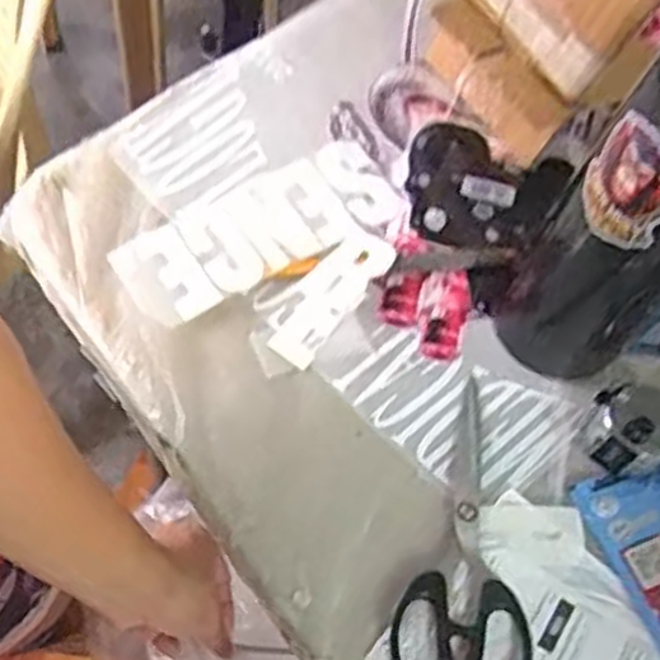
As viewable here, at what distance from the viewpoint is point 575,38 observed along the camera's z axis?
1.857 feet

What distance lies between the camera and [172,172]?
1.930 feet

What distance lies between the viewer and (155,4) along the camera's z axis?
1.267 m

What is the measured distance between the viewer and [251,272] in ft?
1.797

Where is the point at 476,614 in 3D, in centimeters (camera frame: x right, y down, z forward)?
(7.8, 15.3, 47.2)

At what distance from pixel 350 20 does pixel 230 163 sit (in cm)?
14.7

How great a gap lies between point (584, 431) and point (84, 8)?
4.841 feet

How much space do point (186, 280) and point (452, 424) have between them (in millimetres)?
181

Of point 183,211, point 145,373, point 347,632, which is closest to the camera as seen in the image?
point 347,632

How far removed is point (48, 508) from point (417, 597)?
7.99 inches

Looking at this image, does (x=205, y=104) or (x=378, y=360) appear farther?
(x=205, y=104)

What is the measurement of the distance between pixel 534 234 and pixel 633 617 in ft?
0.780

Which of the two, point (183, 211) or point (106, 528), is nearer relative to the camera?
point (106, 528)

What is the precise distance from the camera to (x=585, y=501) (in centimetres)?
51.7

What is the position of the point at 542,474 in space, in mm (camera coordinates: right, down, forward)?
(120, 85, 522)

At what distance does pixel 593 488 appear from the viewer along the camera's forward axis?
0.519 metres

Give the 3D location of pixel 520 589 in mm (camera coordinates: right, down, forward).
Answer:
(103, 141, 485)

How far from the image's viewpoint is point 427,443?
0.525 meters

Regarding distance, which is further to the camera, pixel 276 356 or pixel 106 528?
pixel 276 356

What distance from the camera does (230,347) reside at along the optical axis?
534 mm

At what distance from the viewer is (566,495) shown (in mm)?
518

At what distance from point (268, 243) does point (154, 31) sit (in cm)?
84.4

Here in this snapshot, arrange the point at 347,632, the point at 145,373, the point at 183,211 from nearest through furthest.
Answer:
the point at 347,632, the point at 145,373, the point at 183,211
